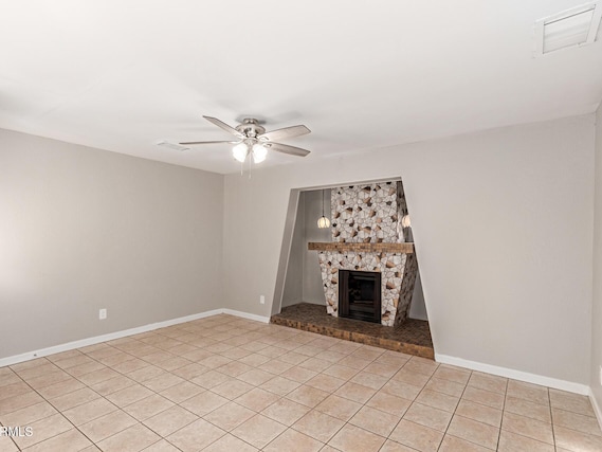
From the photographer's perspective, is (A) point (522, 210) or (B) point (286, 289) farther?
(B) point (286, 289)

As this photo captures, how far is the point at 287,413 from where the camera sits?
2.72 m

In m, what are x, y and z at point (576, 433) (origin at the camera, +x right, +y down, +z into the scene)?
(2.01, 1.52, 2.49)

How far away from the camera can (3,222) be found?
357cm

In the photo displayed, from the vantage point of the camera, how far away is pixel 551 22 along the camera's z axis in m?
1.77

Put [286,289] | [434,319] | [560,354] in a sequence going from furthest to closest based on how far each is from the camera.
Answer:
[286,289]
[434,319]
[560,354]

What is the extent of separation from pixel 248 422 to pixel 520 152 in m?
3.48

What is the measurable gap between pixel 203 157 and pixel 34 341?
9.80ft

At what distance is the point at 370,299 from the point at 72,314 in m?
4.14

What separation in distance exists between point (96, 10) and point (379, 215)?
4160 millimetres

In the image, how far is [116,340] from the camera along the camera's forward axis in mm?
4476

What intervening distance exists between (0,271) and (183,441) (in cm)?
287

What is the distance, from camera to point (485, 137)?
11.6 ft

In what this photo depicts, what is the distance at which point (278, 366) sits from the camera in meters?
3.67

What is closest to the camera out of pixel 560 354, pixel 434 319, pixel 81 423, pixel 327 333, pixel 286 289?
pixel 81 423

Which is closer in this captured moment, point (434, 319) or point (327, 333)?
point (434, 319)

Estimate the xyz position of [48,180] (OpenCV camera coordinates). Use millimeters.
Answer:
(-2984, -536, 3928)

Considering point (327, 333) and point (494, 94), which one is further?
point (327, 333)

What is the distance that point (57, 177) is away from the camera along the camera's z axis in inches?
158

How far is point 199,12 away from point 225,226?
4597mm

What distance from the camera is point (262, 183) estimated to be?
5.56 m

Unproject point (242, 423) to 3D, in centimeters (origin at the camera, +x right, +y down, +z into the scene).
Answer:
(-45, 151, 256)

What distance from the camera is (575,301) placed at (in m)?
3.09
